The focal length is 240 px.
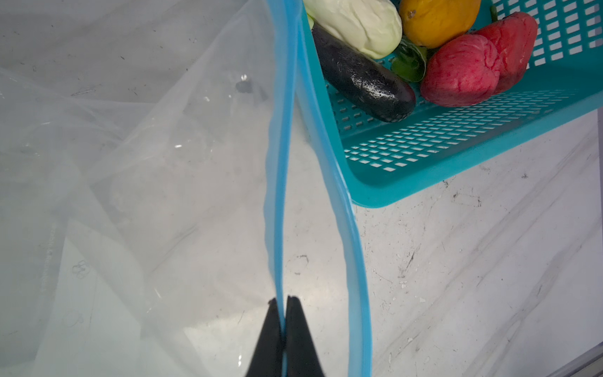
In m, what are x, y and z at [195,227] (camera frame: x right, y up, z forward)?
(-0.097, -0.033, 0.213)

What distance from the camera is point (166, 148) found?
0.655 ft

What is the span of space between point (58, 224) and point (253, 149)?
165mm

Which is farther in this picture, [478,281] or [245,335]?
[478,281]

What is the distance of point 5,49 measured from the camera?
15.7 centimetres

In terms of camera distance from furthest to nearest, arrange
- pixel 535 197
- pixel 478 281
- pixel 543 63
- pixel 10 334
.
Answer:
pixel 535 197, pixel 478 281, pixel 543 63, pixel 10 334

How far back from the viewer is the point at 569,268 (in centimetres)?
41.8

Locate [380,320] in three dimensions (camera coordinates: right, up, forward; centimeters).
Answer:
(9.2, -14.4, 29.3)

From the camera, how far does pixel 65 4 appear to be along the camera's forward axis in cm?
16.7

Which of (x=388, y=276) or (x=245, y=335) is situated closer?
(x=245, y=335)

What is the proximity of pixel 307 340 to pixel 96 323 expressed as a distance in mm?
217

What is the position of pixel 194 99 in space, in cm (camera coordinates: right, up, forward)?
(-9.6, 7.5, 20.5)

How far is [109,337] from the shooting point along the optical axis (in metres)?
0.196

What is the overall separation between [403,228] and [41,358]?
1.166 ft

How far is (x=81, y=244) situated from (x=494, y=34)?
426 millimetres

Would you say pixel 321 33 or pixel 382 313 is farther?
pixel 382 313

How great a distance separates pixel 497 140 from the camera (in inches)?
7.22

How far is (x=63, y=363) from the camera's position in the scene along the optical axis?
7.32 inches

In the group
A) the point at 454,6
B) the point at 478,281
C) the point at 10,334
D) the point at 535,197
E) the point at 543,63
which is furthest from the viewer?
the point at 535,197

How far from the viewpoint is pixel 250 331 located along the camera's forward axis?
0.238 meters

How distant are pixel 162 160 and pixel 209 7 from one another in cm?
13.5

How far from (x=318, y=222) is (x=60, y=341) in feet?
0.775

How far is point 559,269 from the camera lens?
408 millimetres
